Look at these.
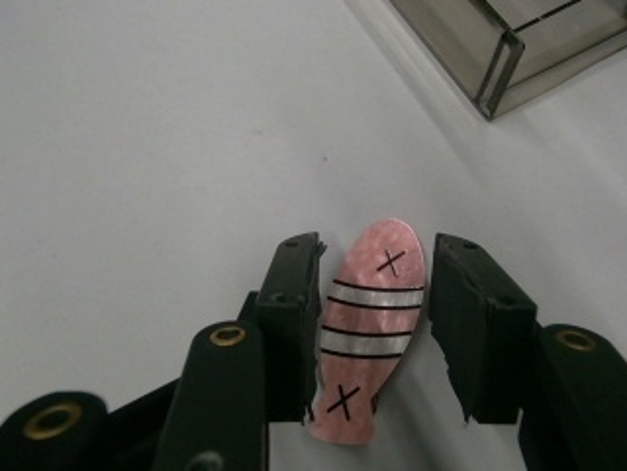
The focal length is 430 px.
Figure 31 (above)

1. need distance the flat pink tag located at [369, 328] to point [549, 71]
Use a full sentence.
The distance of the flat pink tag located at [369, 328] from point [549, 71] is about 4.0 in.
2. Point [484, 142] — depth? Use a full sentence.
Seen from the camera, point [484, 142] lies at a depth of 5.0 in.
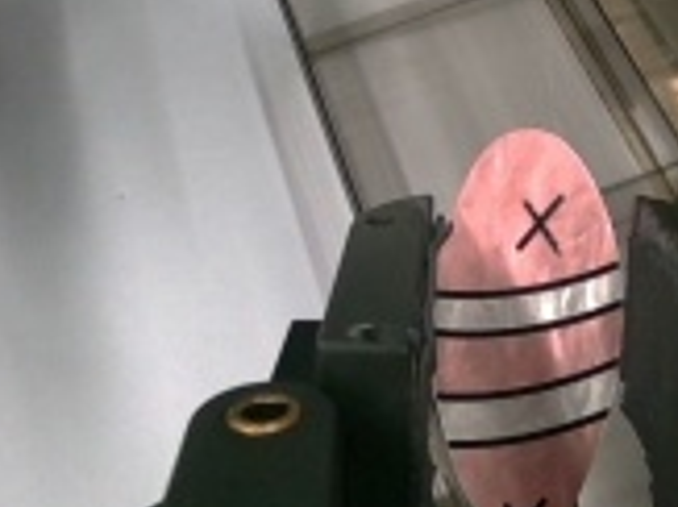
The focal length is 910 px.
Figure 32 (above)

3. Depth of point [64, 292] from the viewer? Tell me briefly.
The photo places point [64, 292] at a depth of 8.2 in.
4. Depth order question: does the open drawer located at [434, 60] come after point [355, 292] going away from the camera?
Yes
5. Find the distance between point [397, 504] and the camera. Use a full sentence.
The estimated depth of point [397, 504] from the camera is 2.8 in.
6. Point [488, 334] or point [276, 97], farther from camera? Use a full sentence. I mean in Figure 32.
Of point [488, 334] and point [276, 97], the more distant from the viewpoint is point [276, 97].
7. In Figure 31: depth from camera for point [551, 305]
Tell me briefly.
The z-distance from the camera to point [551, 305] is 4.2 in.
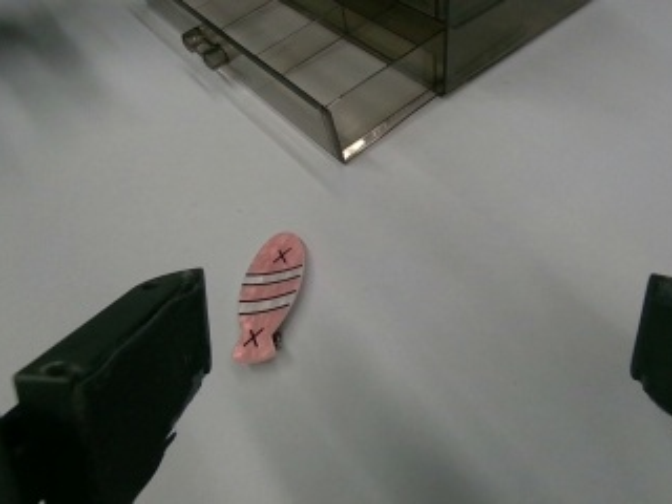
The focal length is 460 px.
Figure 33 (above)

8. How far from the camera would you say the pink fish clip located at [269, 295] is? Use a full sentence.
The pink fish clip located at [269, 295] appears at a camera distance of 6.8 in.
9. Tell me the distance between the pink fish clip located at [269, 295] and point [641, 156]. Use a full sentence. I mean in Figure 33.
As the crow flies, the pink fish clip located at [269, 295] to point [641, 156] is 6.5 in.
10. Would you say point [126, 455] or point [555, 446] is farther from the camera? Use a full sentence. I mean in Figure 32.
From the camera's viewpoint, the farther of point [126, 455] and point [555, 446] is point [126, 455].
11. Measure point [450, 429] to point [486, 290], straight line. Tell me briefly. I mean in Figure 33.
Point [450, 429] and point [486, 290] sit about 2.0 in from each other.
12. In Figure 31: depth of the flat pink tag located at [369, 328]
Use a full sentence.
In camera coordinates, the flat pink tag located at [369, 328] has a depth of 3.6 in.
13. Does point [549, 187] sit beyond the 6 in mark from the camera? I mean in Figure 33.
Yes
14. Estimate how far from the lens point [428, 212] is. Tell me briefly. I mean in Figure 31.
The depth of point [428, 212] is 4.7 in.
